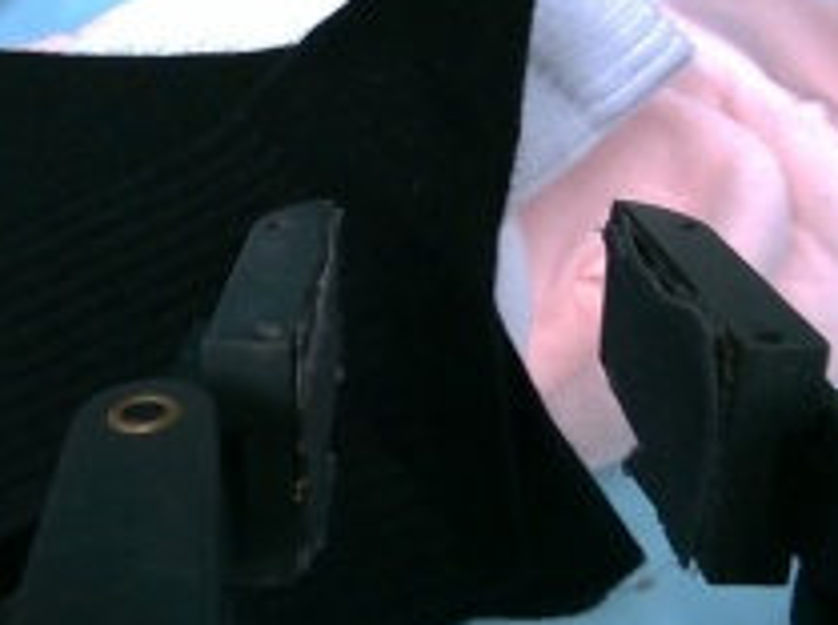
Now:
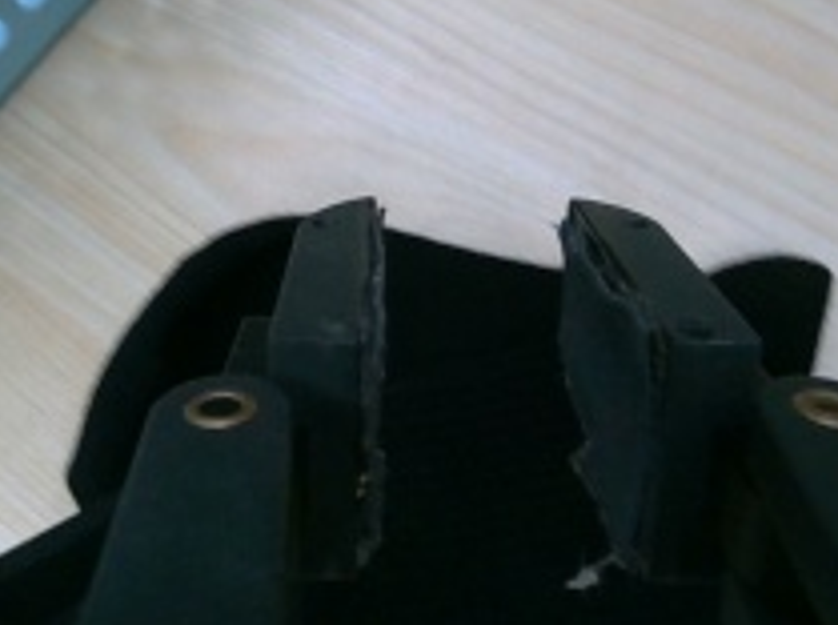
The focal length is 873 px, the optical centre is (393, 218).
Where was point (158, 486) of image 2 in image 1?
on the gripper
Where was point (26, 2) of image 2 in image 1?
out of view
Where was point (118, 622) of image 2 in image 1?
on the gripper
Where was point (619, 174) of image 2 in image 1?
out of view
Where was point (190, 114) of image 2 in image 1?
out of view
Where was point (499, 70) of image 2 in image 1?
out of view
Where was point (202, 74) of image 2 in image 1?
out of view
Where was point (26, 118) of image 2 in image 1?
out of view
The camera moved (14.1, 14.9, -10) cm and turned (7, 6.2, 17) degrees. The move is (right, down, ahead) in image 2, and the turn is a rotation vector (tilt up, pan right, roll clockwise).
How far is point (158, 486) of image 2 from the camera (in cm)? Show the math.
Same point in image 1: it moves with the camera, so can't triangulate
Depth ≈ 6.2 cm
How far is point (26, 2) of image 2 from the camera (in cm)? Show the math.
Same point in image 1: out of view, so can't triangulate
Depth ≈ 22.0 cm
